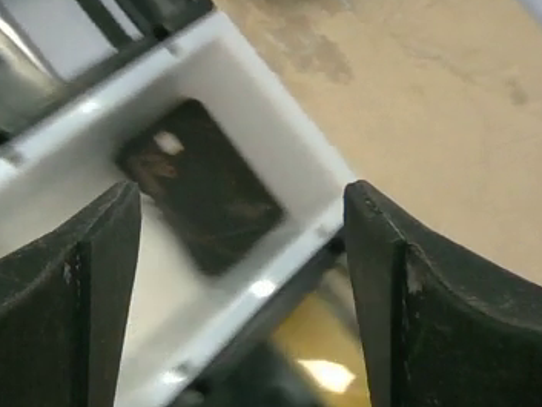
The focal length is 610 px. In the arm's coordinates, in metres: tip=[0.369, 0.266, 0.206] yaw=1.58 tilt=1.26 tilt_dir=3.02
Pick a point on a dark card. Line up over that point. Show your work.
Dark card: pixel (201, 186)
Where the gripper would land: (108, 274)
Gap right in the picture: about 0.045 m
Gap up in the picture: about 0.047 m
Picture right, in the arm's axes = (cos(yaw), sin(yaw)) = (cos(1.58), sin(1.58)) = (-0.009, 1.000)
Picture up, in the arm's axes = (-sin(yaw), cos(yaw)) = (-1.000, -0.009)
Move = gap right * picture right + gap up * picture up = 0.045 * (-0.009, 1.000) + 0.047 * (-1.000, -0.009) = (-0.047, 0.045) m
Target = tip + move = (0.369, 0.266) + (-0.047, 0.045) = (0.322, 0.311) m
Length of the move = sqrt((-0.047)^2 + 0.045^2) = 0.065 m
Already lined up (within 0.02 m)? 0.065 >= 0.02, so no
